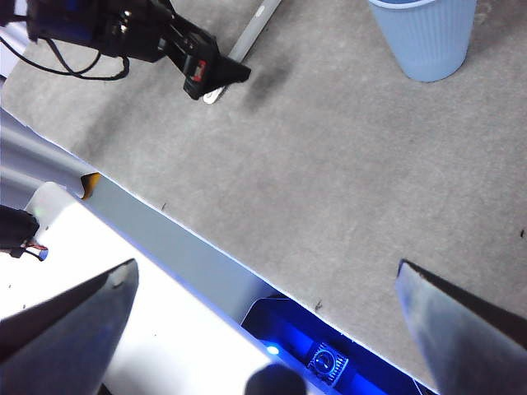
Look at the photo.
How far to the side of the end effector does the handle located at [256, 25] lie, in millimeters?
left: 15 millimeters
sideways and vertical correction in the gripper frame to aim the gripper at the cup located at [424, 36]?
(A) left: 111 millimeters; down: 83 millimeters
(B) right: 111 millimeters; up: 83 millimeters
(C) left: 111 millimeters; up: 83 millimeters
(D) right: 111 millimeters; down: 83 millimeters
(B) right: 111 millimeters; up: 83 millimeters
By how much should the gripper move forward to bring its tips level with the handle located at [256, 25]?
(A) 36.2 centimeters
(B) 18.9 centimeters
(A) 36.2 centimeters
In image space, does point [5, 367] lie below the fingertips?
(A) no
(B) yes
(B) yes
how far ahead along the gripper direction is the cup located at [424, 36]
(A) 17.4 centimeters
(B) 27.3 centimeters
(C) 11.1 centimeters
(A) 17.4 centimeters
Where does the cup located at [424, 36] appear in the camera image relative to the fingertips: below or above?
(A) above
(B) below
(A) above
